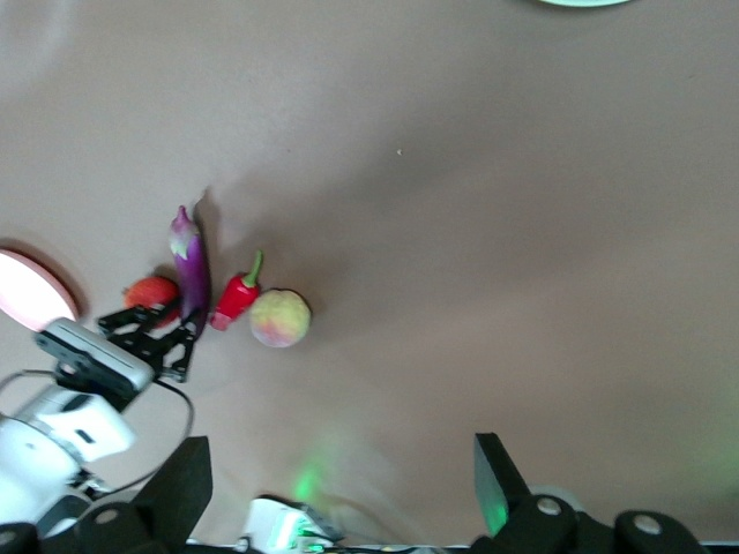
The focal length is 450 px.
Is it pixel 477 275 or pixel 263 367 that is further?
pixel 263 367

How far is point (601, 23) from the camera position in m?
0.332

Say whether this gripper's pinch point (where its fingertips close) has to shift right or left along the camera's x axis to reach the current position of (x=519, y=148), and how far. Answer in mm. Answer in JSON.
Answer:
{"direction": "right", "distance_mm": 144}

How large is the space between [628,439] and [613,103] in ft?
1.472

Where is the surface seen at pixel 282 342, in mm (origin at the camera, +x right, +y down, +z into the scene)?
(-117, 83, 584)

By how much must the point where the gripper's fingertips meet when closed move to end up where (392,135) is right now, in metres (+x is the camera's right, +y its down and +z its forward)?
(0.030, -0.199, 0.270)

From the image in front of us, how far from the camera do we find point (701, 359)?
48.4 centimetres

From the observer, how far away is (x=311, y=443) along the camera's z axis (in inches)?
33.17

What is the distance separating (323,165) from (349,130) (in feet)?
0.166

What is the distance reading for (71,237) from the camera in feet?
2.223

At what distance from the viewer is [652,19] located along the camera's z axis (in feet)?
1.055

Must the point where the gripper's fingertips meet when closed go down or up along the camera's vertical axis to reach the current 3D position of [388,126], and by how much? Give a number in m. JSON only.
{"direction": "up", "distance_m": 0.206}

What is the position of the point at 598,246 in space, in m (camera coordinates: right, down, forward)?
(0.224, -0.032, 0.440)

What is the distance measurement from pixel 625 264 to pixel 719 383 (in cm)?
19.8

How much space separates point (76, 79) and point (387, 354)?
503 millimetres

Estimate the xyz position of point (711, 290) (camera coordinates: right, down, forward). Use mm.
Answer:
(333, 11, 433)

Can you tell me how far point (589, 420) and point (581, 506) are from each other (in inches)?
8.69

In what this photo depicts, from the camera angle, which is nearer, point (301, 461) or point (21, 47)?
point (21, 47)

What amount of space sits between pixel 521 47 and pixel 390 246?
0.780ft

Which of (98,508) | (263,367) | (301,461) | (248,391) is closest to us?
(98,508)

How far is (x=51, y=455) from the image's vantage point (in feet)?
1.535

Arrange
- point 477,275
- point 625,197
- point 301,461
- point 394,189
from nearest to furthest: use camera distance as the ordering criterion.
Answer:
point 625,197 → point 394,189 → point 477,275 → point 301,461

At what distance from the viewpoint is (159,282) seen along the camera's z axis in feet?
2.111

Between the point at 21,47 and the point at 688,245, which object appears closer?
the point at 688,245

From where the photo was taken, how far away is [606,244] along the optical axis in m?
0.436

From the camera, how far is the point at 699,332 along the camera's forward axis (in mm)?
465

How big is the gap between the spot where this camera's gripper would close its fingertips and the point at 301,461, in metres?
0.803
